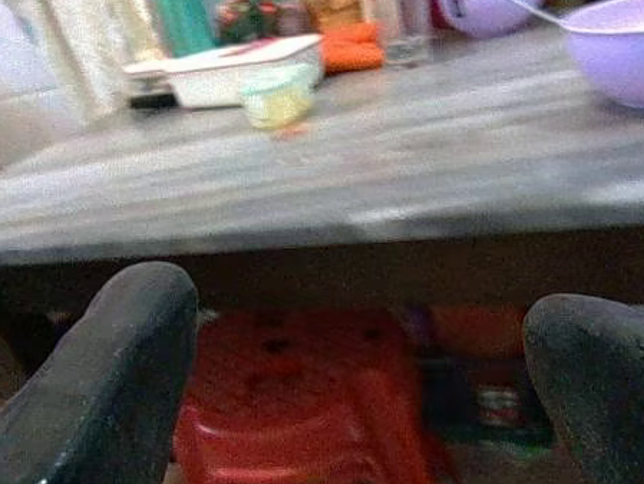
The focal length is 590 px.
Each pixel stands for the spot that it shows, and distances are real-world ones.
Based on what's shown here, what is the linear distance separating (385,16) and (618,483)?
0.704 m

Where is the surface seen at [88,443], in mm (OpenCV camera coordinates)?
(-24, 21, 60)

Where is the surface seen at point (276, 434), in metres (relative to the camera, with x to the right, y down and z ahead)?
(-0.049, 0.204, 0.615)

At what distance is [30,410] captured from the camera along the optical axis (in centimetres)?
6.3

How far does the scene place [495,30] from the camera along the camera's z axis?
2.528ft

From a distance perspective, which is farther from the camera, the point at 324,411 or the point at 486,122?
the point at 324,411

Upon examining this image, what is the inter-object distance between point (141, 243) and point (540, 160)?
29.5cm

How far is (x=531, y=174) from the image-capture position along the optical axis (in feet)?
1.232

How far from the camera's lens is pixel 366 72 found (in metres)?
0.759

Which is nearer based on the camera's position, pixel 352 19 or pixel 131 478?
pixel 131 478

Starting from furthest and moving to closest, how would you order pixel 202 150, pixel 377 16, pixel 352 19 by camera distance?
pixel 352 19
pixel 377 16
pixel 202 150

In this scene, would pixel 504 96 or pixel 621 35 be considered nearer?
pixel 621 35

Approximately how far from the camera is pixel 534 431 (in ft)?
3.412

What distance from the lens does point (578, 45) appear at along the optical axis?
421 mm

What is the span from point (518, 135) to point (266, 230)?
0.669ft

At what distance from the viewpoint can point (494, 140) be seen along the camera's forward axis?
1.459 feet

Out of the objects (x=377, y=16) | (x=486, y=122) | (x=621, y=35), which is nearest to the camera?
(x=621, y=35)

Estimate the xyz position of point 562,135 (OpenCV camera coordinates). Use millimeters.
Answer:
(174, -77, 421)

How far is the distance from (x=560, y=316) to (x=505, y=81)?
53.3cm

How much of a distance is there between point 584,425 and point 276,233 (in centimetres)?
33.0

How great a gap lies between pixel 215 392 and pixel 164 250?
0.286 metres

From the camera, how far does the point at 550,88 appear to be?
0.523 metres

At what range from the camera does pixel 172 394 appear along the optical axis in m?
0.089
